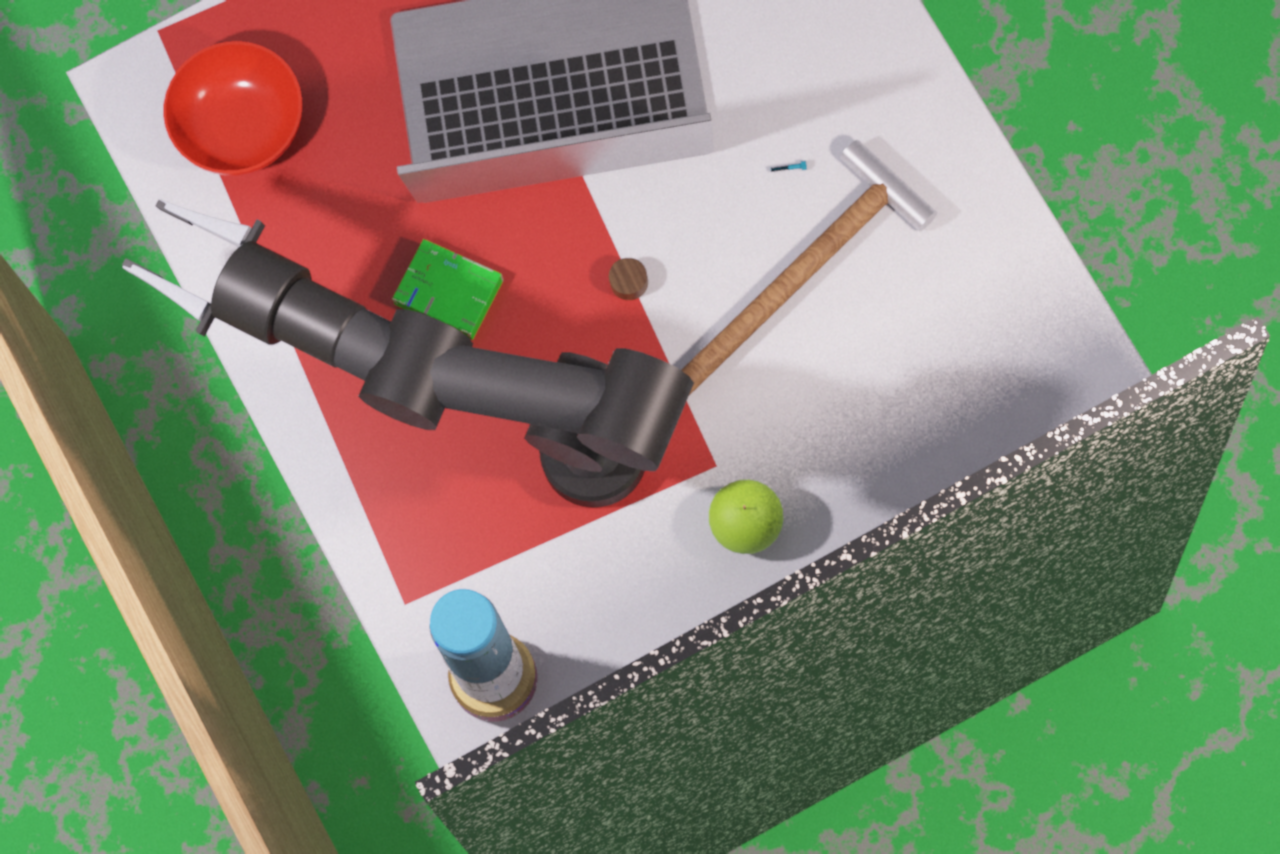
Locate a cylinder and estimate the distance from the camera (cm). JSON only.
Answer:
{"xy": [628, 278], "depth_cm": 342.3}

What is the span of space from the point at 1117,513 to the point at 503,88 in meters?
0.757

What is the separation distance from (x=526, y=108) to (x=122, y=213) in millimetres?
935

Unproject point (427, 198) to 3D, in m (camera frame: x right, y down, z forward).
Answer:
(-0.214, -0.230, 3.455)

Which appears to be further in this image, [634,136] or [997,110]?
[997,110]

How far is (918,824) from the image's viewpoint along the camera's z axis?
13.126ft

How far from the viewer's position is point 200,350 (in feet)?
13.800

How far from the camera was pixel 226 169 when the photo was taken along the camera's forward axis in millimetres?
3482

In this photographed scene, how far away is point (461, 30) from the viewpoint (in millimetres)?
3515

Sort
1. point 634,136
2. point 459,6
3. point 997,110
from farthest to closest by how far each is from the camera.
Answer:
point 997,110, point 459,6, point 634,136

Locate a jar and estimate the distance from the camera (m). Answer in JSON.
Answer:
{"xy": [470, 636], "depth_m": 3.058}

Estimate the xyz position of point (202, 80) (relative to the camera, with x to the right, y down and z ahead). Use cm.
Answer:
(-44.7, -35.4, 351.1)

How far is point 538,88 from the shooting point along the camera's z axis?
137.47 inches

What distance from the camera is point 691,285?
135.50 inches

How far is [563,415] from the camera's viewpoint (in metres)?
3.129

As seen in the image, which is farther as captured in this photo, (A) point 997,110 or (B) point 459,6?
(A) point 997,110

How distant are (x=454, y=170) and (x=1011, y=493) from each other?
0.681 m

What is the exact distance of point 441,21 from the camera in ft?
11.544

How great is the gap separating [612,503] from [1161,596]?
2.784 ft
